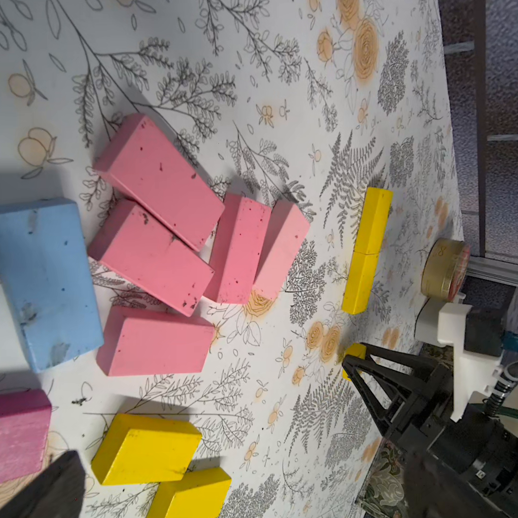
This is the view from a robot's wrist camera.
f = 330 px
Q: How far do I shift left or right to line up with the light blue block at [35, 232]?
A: Left 7.3 centimetres.
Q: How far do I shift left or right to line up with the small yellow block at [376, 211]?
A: Right 13.1 centimetres.
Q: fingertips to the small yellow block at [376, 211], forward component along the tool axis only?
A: 24.5 centimetres.
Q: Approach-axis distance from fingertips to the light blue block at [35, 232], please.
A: 4.9 centimetres.
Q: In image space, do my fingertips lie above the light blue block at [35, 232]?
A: No.
